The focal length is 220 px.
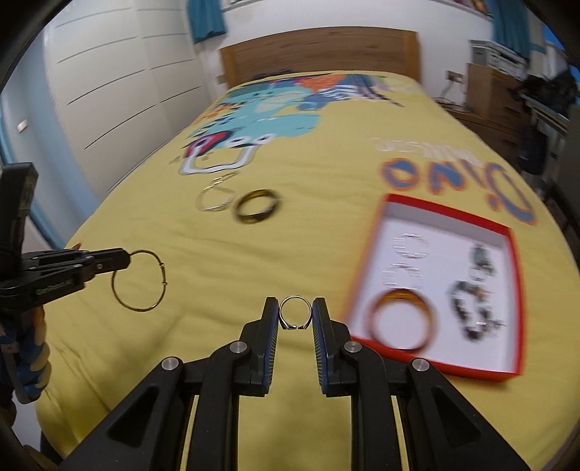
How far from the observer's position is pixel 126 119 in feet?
2.960

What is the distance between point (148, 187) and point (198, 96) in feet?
5.174

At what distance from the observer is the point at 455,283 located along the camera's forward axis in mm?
218

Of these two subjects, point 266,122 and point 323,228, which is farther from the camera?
point 266,122

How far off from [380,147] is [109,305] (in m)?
0.641

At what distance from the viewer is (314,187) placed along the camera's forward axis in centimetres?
37.0

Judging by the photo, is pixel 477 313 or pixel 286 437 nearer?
pixel 286 437

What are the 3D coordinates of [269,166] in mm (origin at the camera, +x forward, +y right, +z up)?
(450, -54, 171)

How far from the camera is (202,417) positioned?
0.043 metres

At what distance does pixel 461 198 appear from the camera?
0.992ft

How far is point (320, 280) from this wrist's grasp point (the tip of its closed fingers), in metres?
0.128

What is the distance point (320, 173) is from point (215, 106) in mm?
1271

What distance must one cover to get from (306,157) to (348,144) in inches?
4.52

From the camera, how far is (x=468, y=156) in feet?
1.303

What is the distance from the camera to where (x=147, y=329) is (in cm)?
24.7

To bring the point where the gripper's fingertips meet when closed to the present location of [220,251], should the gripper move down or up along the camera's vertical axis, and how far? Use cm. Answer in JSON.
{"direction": "up", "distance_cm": 3.0}

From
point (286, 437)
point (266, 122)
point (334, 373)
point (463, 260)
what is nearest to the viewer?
point (334, 373)

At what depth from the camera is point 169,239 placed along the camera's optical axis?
1.175 ft

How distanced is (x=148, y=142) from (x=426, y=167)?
61.15 inches

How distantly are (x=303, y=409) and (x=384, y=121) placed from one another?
754mm

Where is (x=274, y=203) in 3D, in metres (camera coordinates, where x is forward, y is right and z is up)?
(0.362, -0.033, 0.072)

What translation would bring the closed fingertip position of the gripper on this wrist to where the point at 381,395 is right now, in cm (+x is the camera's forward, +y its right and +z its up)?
(-7.7, 2.4, -0.8)

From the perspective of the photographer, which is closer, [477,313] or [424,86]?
[477,313]

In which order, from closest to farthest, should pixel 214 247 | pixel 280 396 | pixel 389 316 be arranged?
pixel 280 396, pixel 389 316, pixel 214 247

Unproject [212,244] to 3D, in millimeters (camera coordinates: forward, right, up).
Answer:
(327, -126, 4)

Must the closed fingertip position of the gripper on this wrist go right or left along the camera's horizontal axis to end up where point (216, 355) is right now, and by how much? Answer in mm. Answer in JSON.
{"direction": "left", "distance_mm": 29}

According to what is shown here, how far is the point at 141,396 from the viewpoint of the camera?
0.152 feet
